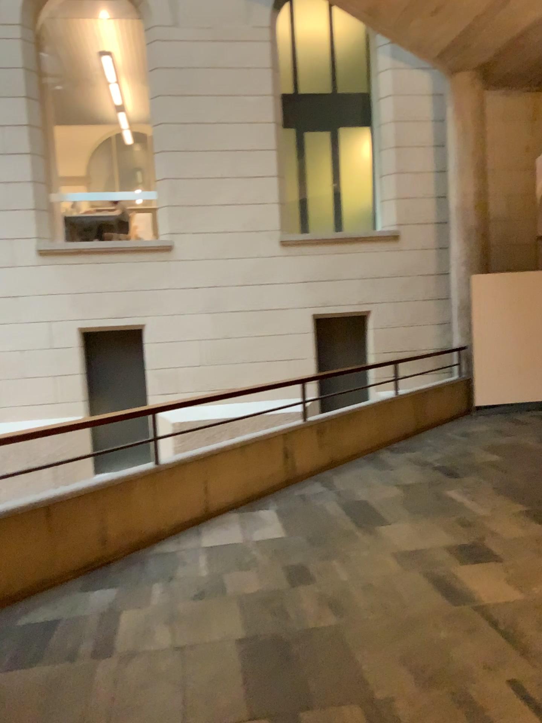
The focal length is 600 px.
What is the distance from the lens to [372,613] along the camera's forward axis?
307 cm

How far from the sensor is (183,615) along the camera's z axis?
3164 mm

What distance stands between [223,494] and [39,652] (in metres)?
2.12

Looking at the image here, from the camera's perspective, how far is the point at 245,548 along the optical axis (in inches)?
159

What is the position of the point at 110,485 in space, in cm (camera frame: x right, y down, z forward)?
(-110, 86, 406)

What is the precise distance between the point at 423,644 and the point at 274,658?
69 centimetres

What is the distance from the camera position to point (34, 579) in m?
3.61

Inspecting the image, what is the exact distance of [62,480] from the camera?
12.8 ft

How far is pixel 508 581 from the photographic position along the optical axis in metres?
3.32

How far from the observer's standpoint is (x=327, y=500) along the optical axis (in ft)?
16.2

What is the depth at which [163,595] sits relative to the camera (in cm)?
341

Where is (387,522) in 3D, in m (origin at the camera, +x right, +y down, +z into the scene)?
(0.83, 1.18, 4.33)

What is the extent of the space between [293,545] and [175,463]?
3.70 ft

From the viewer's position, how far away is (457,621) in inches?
116

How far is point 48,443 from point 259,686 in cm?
204

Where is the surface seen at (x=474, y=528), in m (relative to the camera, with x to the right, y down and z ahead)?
(1.39, 1.16, 4.11)
